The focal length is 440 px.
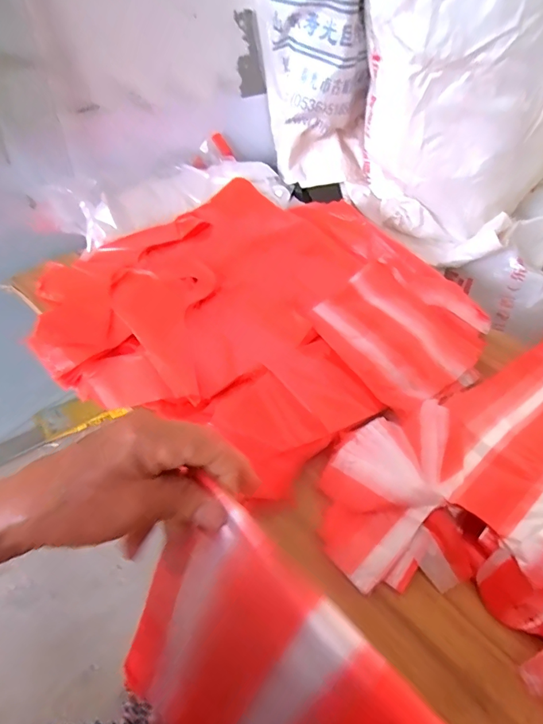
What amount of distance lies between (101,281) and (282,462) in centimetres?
35.7

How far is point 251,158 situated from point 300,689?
83.9 cm

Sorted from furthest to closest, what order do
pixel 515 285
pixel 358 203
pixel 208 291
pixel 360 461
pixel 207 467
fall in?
1. pixel 358 203
2. pixel 515 285
3. pixel 208 291
4. pixel 360 461
5. pixel 207 467

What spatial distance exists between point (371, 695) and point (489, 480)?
0.980 ft

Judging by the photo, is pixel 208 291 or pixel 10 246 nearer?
pixel 208 291

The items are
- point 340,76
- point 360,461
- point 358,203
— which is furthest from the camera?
point 358,203

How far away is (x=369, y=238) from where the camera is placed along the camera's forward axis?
0.70 m

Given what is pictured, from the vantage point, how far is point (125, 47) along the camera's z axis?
59.2 centimetres

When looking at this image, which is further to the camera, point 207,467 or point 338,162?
point 338,162

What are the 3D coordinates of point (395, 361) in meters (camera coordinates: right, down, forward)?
(0.163, -0.001, 0.574)

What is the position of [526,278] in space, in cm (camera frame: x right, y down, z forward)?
(42.8, -14.0, 73.5)

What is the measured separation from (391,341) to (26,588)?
0.72m

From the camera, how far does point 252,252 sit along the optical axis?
668 millimetres

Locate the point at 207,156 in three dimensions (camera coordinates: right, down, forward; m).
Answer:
(-0.116, -0.371, 0.790)

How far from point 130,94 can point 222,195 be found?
7.78 inches

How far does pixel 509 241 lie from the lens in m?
0.73

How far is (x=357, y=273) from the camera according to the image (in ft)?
2.11

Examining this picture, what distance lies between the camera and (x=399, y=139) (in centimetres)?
69.2

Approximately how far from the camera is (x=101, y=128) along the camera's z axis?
640 mm

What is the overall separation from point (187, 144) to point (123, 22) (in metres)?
0.21

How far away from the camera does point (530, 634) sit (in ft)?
1.30

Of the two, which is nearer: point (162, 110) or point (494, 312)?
point (162, 110)

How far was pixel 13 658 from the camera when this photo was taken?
71.4cm
